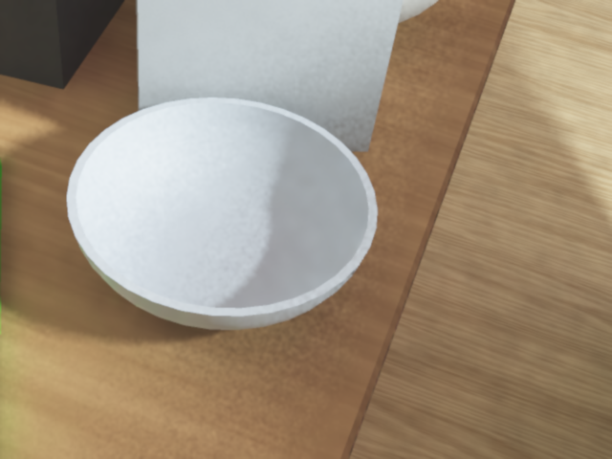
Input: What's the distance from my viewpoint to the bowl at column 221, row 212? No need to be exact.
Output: About 0.34 m.
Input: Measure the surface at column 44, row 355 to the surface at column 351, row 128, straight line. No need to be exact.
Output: About 0.15 m.
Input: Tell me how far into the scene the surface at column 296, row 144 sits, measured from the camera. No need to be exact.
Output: About 0.34 m.
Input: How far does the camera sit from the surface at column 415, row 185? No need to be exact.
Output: About 0.37 m.
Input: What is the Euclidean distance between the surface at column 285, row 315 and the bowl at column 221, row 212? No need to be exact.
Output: About 0.07 m.
